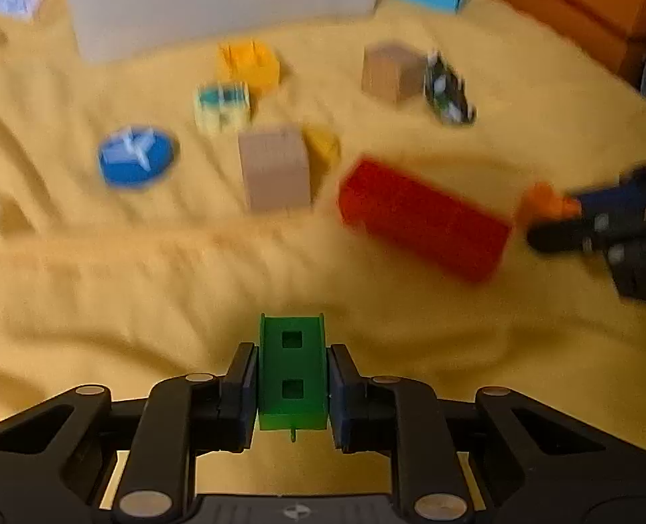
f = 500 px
measured depth of the surface at column 17, row 462: 6 cm
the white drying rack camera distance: no white drying rack visible
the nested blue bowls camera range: nested blue bowls not visible
depth of the green brick: 14 cm
